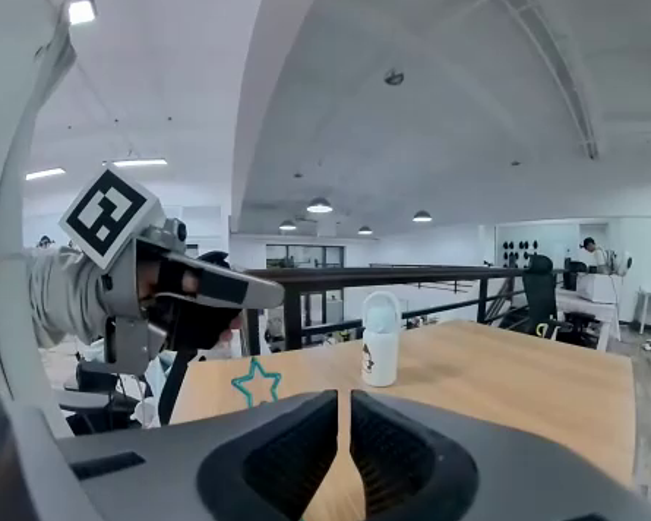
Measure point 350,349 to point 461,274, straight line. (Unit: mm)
Roughly 935 millimeters in a straight line.
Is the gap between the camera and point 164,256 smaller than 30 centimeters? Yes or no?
Yes.
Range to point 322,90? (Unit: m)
Looks like 2.664 meters.
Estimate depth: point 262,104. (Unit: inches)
I'd say 53.9 inches.
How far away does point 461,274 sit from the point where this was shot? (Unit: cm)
119.8 centimeters or so.
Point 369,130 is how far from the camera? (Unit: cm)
Somewhere near 353.7 centimeters.
